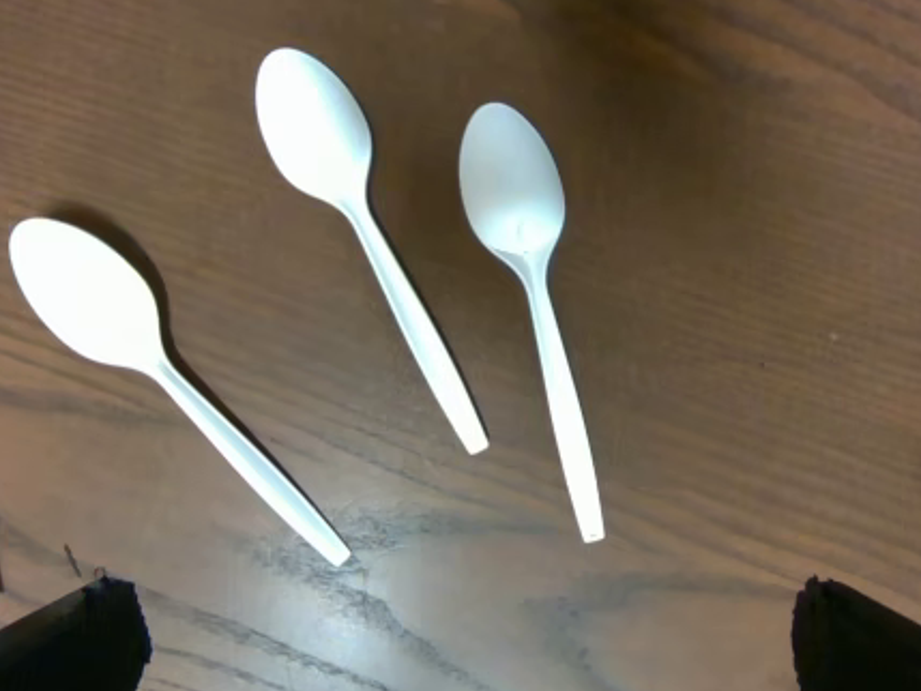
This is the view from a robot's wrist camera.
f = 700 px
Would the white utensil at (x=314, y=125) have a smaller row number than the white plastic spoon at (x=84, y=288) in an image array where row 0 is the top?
yes
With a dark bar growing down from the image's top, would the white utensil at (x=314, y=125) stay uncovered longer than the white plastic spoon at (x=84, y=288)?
no
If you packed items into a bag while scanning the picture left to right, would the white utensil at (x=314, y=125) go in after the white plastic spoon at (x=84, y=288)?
yes
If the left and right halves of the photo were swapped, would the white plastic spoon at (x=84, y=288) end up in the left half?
no
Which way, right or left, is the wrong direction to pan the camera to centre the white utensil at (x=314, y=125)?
right
